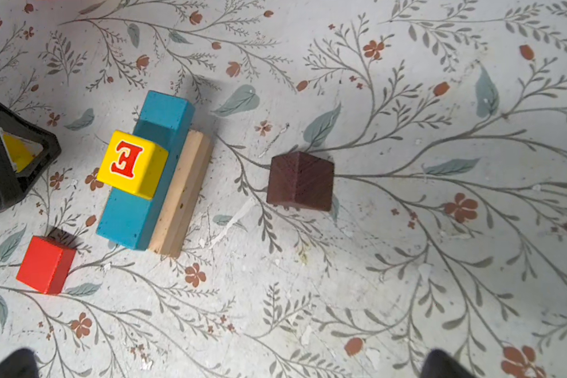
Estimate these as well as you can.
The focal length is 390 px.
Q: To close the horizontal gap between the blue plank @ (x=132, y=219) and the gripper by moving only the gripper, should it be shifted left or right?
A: left
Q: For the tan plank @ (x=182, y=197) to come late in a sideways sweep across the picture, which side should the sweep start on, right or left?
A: right
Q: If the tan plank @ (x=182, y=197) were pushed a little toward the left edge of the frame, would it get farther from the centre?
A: yes
